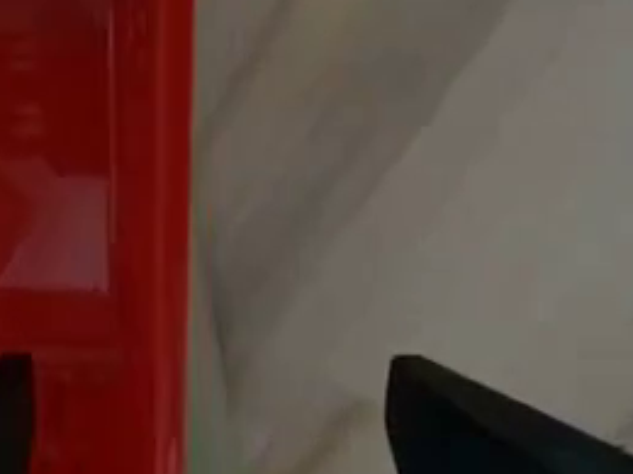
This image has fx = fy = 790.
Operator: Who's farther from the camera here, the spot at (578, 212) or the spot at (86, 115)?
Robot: The spot at (578, 212).
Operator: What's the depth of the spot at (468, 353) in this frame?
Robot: About 25.6 cm.
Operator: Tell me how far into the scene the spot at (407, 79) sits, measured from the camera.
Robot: About 22.4 cm.
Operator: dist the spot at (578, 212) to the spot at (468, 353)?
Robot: About 5.2 cm.
